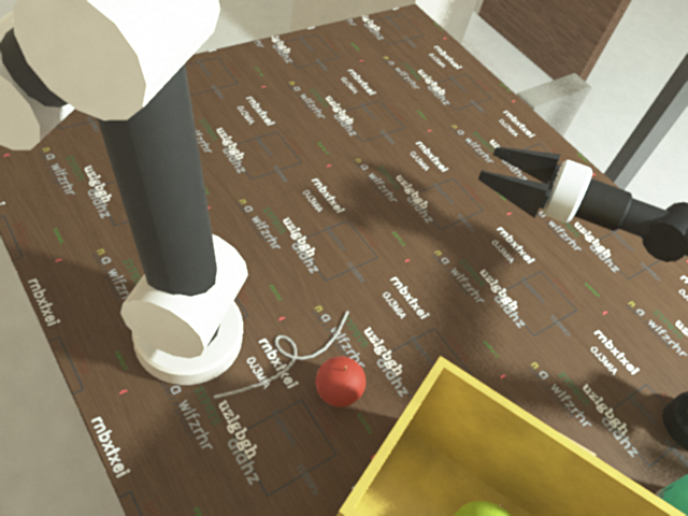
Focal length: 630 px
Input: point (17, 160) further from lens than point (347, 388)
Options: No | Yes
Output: Yes
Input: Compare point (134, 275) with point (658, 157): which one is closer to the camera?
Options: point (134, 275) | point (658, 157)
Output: point (134, 275)
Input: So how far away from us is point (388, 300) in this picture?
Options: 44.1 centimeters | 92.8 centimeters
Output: 92.8 centimeters
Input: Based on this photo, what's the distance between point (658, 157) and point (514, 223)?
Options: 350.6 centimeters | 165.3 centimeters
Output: 165.3 centimeters
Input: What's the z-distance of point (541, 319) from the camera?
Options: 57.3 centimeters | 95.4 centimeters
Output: 95.4 centimeters
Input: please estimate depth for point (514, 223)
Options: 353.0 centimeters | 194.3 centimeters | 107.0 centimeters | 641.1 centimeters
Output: 107.0 centimeters
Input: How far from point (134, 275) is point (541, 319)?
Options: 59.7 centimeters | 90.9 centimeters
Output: 59.7 centimeters
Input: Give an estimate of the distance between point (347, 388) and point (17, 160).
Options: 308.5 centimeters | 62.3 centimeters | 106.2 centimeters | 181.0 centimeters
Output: 62.3 centimeters
